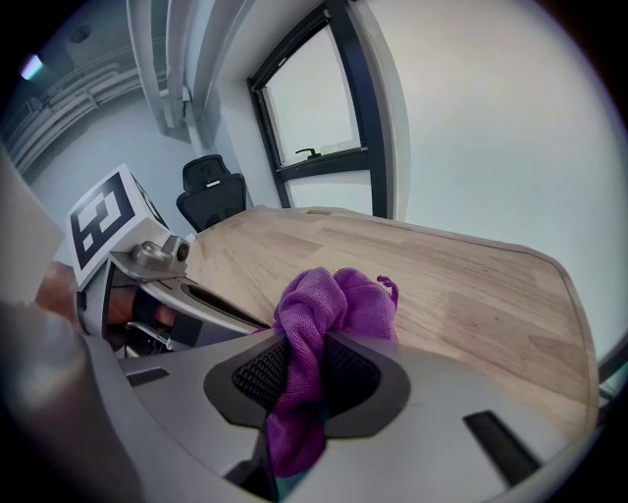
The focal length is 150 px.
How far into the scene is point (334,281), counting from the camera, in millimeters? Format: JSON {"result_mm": 110}
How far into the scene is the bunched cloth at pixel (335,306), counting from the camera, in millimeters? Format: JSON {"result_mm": 103}
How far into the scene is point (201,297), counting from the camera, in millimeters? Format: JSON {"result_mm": 120}
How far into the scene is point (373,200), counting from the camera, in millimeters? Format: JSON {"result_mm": 631}
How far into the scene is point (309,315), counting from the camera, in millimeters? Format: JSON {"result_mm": 99}
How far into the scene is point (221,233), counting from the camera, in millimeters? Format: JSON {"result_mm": 604}
